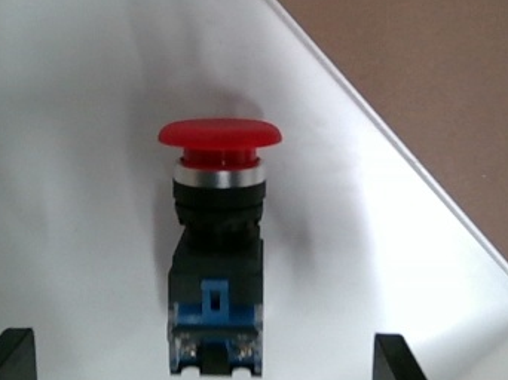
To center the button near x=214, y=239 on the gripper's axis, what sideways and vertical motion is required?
Right 1 mm; up 26 mm.
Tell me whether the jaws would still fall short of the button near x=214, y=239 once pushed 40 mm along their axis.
No.
